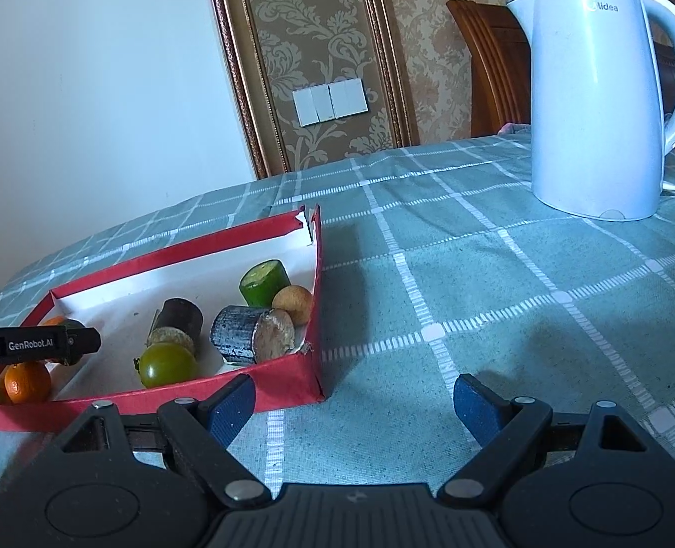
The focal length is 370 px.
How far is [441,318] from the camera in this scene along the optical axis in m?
0.215

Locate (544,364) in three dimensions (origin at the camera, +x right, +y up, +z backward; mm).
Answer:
(105, -45, -165)

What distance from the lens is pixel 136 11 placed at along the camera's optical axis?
2.121ft

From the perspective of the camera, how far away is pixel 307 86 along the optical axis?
2.609ft

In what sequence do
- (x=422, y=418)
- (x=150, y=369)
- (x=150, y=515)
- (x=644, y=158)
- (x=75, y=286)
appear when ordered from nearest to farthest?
(x=150, y=515), (x=422, y=418), (x=150, y=369), (x=644, y=158), (x=75, y=286)

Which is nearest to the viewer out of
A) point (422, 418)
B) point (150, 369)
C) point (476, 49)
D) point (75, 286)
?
point (422, 418)

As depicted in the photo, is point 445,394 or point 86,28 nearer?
point 445,394

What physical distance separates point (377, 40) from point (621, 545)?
3.251 feet

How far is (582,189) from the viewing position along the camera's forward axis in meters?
0.280

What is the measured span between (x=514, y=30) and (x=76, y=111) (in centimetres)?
123.0

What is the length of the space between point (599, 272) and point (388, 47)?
0.832 metres

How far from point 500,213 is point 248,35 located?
0.703 metres

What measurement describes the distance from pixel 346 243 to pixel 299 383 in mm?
183

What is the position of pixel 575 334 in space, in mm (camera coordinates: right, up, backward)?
(131, -33, -175)

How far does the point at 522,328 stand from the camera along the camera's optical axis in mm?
191

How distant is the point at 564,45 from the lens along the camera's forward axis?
0.234m

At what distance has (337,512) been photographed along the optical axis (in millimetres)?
50

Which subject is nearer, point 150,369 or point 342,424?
point 342,424

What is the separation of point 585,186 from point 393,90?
0.710 m

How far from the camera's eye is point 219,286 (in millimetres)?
308

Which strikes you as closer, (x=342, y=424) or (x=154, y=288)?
(x=342, y=424)

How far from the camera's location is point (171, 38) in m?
0.713

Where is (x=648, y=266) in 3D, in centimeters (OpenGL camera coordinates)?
(22.6, 0.8, -20.3)
